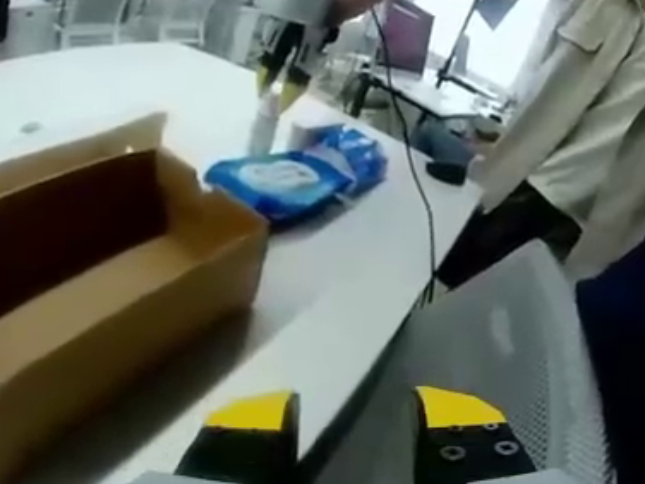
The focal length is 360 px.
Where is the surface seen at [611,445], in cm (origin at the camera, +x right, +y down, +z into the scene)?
(13.4, 10.0, 11.0)

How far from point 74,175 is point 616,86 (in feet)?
2.780

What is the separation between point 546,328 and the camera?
20.1 cm

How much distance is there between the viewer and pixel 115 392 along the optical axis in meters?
0.199

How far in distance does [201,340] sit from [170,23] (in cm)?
322.7

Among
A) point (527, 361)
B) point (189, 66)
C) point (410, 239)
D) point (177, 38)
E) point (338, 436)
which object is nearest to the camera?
point (527, 361)

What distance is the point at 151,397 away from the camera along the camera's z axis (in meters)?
0.220

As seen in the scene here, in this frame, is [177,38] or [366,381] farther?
[177,38]

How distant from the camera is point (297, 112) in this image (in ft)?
2.579

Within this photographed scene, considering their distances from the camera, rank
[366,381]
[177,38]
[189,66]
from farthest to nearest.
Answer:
[177,38]
[189,66]
[366,381]

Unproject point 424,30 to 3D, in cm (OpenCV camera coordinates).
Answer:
(31.8, -68.8, 99.4)

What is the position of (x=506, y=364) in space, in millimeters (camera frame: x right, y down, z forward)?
(121, 83, 209)

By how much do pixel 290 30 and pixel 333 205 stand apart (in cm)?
24.5

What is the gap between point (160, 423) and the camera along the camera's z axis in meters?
0.208

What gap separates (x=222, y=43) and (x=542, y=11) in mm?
3851

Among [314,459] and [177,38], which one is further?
[177,38]

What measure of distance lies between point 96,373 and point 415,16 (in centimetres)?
114.8

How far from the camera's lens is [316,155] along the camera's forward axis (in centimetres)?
52.4

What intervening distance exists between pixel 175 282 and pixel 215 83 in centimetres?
75.1

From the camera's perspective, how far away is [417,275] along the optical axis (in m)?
0.431

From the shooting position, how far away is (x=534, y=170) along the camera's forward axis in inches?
25.95

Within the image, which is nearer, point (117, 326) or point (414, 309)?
point (117, 326)

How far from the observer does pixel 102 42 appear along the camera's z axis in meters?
1.989
